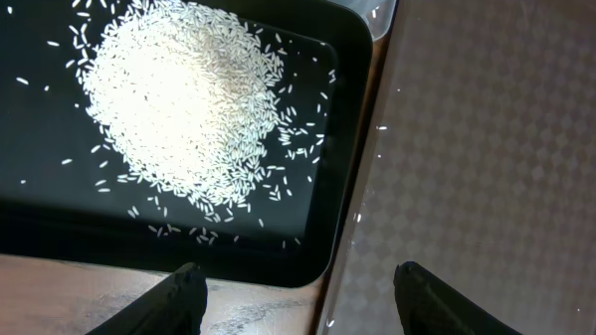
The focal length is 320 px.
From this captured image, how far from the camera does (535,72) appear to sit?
0.288m

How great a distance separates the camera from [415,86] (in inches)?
10.41

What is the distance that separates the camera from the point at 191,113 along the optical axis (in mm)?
226

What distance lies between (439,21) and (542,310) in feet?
0.931

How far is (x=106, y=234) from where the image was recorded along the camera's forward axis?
22.2 centimetres

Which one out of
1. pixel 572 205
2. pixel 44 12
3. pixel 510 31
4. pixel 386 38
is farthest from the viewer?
pixel 572 205

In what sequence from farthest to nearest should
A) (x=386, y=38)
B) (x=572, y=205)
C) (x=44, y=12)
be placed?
(x=572, y=205) > (x=386, y=38) > (x=44, y=12)

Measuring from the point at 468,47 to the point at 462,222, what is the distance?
15.1 cm

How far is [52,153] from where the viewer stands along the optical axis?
213 millimetres

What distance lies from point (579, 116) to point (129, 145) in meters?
0.391

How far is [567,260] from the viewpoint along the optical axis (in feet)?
1.004

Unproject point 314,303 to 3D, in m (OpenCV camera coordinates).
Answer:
(0.014, 0.110, 0.261)

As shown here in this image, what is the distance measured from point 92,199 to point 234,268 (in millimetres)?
109

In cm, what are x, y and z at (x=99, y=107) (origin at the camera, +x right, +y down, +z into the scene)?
(-13.5, -4.0, 21.7)

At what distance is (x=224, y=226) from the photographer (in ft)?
0.783

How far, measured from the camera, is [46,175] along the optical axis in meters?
0.213

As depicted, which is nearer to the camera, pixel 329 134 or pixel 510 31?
pixel 329 134

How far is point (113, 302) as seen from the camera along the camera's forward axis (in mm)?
230

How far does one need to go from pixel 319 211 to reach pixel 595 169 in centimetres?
27.8

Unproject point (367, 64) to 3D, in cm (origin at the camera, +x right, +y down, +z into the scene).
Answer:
(4.8, -7.1, 22.1)

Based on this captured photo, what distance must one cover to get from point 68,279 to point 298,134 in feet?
0.629

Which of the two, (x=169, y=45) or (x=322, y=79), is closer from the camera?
(x=169, y=45)
